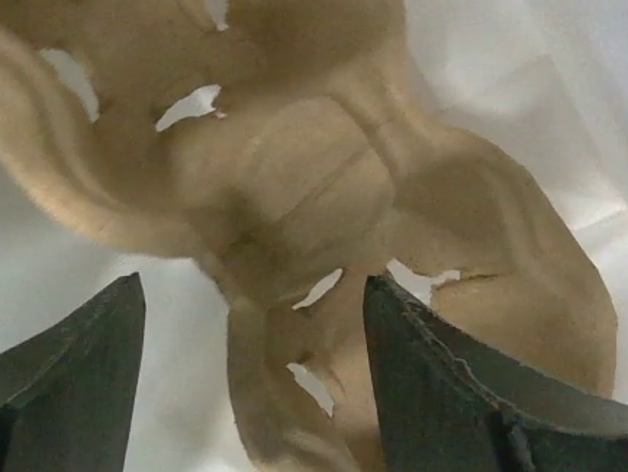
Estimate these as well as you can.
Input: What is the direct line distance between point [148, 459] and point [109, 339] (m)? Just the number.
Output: 0.128
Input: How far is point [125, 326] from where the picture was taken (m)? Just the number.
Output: 0.129
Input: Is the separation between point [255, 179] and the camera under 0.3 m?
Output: Yes.
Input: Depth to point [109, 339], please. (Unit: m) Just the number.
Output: 0.115
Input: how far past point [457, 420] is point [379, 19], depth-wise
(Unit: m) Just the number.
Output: 0.084
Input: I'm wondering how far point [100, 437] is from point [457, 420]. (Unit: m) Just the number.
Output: 0.063
